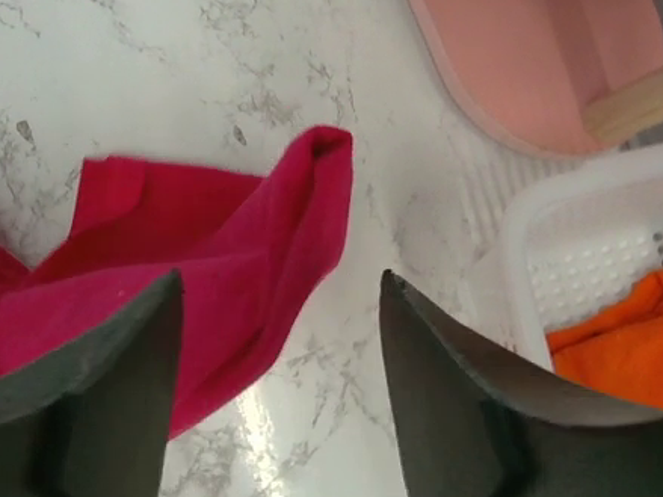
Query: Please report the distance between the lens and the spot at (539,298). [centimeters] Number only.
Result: 40.9
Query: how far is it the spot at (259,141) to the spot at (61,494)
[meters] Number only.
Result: 0.318
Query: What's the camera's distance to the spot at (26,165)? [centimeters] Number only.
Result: 33.2
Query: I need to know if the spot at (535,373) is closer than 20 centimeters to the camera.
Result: yes
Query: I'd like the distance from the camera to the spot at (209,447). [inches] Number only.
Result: 13.5
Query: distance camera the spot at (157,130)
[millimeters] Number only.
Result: 355
